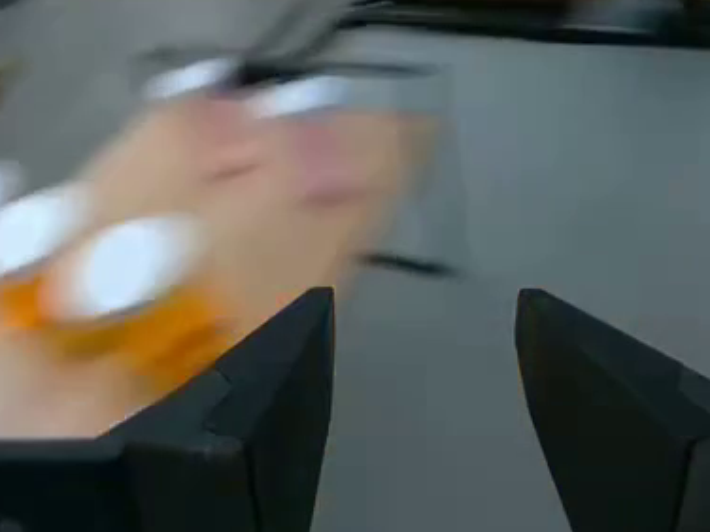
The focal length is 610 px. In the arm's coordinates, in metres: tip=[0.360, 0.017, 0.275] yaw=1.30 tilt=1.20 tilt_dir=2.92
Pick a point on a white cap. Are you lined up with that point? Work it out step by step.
White cap: pixel (136, 259)
Where the gripper would land, going straight down: below the picture
Offset right in the picture ≈ -0.103 m
Offset up in the picture ≈ 0.083 m
Picture right, in the arm's axes = (cos(yaw), sin(yaw)) = (cos(1.30), sin(1.30)) = (0.267, 0.964)
Picture up, in the arm's axes = (-sin(yaw), cos(yaw)) = (-0.964, 0.267)
Move = offset right × picture right + offset up × picture up = -0.103 × (0.267, 0.964) + 0.083 × (-0.964, 0.267) = (-0.108, -0.077) m
Goal = tip + move = (0.360, 0.017) + (-0.108, -0.077) = (0.252, -0.060) m
Distance to move = √((-0.108)² + (-0.077)²) = 0.133 m
Lined up (within 0.02 m)? 0.133 ≥ 0.02, so no
